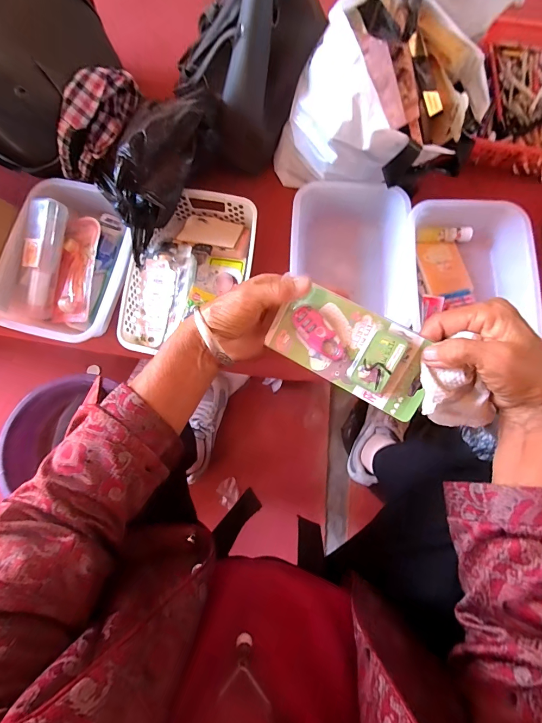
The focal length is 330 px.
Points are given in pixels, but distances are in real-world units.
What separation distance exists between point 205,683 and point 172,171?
618 mm

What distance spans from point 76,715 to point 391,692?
0.483 ft

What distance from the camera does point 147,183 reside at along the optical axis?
529mm

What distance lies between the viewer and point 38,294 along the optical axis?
58.7cm

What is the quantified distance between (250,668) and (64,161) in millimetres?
764

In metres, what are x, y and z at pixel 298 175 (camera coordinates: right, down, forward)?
(0.058, -0.386, 0.678)

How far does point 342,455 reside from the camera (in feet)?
2.432

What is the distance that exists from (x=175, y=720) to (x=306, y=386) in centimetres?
62.3

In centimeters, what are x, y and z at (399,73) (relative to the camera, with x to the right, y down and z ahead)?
(19.3, -43.1, 48.8)

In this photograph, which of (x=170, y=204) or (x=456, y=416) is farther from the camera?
(x=170, y=204)

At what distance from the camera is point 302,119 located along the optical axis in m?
0.571

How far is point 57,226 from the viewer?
1.958 ft

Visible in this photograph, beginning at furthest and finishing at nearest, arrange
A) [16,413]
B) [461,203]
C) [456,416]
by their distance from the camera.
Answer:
[16,413] → [461,203] → [456,416]

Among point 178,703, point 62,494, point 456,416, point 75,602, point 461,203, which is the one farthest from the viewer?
point 461,203

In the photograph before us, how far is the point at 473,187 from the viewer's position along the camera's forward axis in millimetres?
695

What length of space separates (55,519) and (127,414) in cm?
8.8

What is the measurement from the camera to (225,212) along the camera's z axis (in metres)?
0.606

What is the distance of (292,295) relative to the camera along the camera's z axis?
0.837 feet

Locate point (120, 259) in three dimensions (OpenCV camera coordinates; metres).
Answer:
(-0.268, -0.182, 0.583)

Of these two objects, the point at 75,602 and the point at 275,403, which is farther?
the point at 275,403

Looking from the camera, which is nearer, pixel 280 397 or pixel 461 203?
pixel 461 203

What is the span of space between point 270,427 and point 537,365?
0.580 meters

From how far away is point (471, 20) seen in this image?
501 millimetres
